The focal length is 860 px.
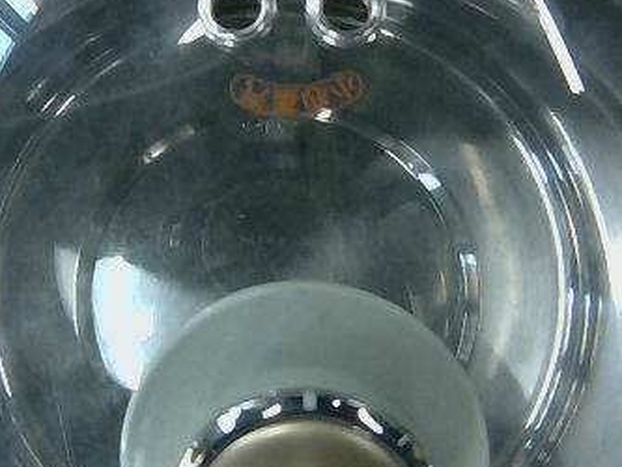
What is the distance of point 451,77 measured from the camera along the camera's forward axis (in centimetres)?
25.0

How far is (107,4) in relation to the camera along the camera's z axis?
0.20 metres

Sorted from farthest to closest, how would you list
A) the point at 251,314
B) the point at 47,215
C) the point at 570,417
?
the point at 570,417
the point at 47,215
the point at 251,314

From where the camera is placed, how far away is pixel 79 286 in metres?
0.28

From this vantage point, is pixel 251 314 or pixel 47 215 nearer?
pixel 251 314

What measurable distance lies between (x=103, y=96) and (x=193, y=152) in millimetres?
41

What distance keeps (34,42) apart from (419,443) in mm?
124

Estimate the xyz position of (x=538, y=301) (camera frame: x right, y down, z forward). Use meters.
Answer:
(0.071, 0.021, 0.280)

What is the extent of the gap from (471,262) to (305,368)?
14.6cm

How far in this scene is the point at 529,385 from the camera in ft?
0.94

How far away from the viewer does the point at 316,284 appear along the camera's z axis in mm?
161

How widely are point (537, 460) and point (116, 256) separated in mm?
150

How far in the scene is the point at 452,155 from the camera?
273 millimetres

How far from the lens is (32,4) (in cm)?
18.7

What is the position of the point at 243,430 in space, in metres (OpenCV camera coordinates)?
(-0.011, 0.032, 0.142)

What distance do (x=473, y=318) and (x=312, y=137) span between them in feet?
0.26

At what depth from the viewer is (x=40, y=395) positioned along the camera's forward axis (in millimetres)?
277

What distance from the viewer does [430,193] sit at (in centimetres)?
28.1

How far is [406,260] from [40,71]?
13.5 centimetres

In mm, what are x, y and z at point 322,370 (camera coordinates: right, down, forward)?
(2, 23, 150)

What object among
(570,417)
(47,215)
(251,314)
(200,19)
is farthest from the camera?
(570,417)

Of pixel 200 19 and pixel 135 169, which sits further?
pixel 135 169
